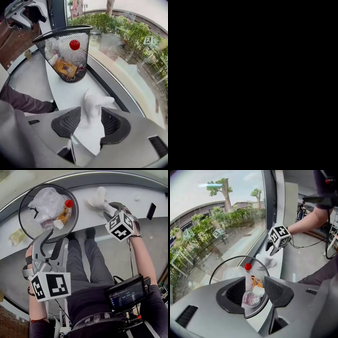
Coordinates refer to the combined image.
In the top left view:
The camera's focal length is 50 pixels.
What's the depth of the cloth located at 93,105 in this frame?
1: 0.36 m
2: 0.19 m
2: 0.19 m
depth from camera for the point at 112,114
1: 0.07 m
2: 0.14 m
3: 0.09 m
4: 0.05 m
1: 0.07 m
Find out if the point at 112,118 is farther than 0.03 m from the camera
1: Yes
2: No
1: Yes
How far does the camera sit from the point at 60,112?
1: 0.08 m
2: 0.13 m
1: 0.08 m
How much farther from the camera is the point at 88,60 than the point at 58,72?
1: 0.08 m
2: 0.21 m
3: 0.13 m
1: 0.08 m
